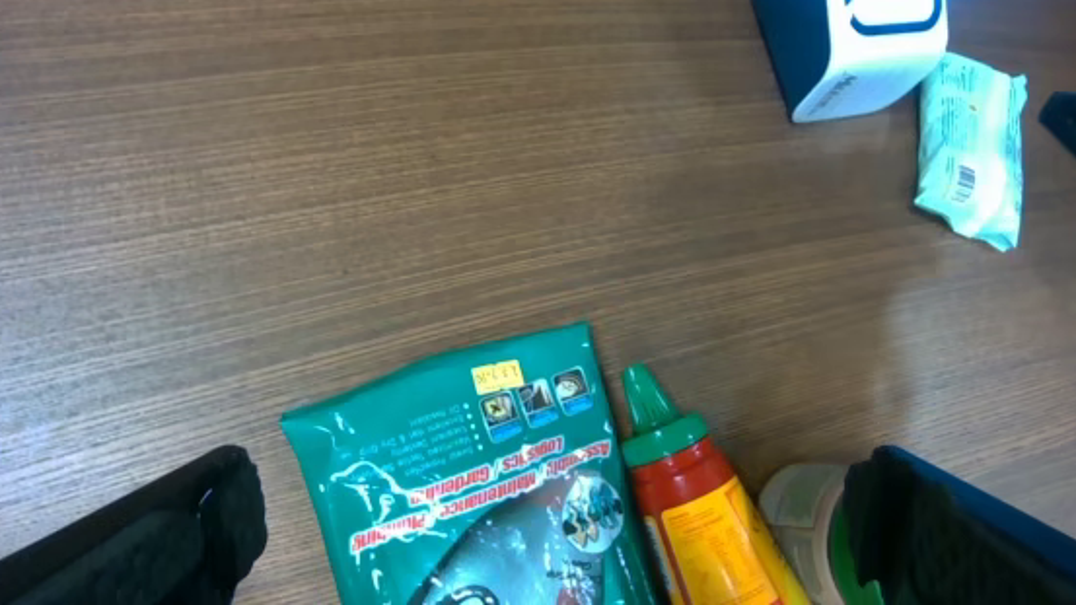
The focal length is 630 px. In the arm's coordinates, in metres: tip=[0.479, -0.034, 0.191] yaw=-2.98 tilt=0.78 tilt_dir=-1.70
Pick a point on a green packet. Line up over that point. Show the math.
Green packet: pixel (460, 462)
Going straight down, the gripper lands at: (442, 451)
Offset right in the image: about 0.007 m
Offset up in the image: about -0.004 m
Image right, in the arm's axes = (cos(yaw), sin(yaw)) = (cos(-2.98), sin(-2.98)) = (-0.987, -0.161)
Image up, in the arm's axes = (-sin(yaw), cos(yaw)) = (0.161, -0.987)
Move = offset right * image right + offset up * image up = 0.007 * (-0.987, -0.161) + (-0.004) * (0.161, -0.987) = (-0.008, 0.003) m
New position = tip + move = (0.479, -0.034) + (-0.008, 0.003) = (0.471, -0.031) m
Length of the move = sqrt((-0.008)^2 + 0.003^2) = 0.009 m
Lined up already (within 0.02 m)? 0.009 < 0.02, so yes
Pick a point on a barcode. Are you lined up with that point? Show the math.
Barcode: pixel (966, 179)
Going straight down, the gripper lands at: (442, 451)
Offset right in the image: about 0.310 m
Offset up in the image: about 0.159 m
Image right, in the arm's axes = (cos(yaw), sin(yaw)) = (cos(-2.98), sin(-2.98)) = (-0.987, -0.161)
Image up, in the arm's axes = (-sin(yaw), cos(yaw)) = (0.161, -0.987)
Move = offset right * image right + offset up * image up = 0.310 * (-0.987, -0.161) + 0.159 * (0.161, -0.987) = (-0.280, -0.207) m
New position = tip + move = (0.479, -0.034) + (-0.280, -0.207) = (0.199, -0.241) m
Length of the move = sqrt((-0.280)^2 + (-0.207)^2) = 0.348 m
Lined up (within 0.02 m)? 0.348 >= 0.02, so no
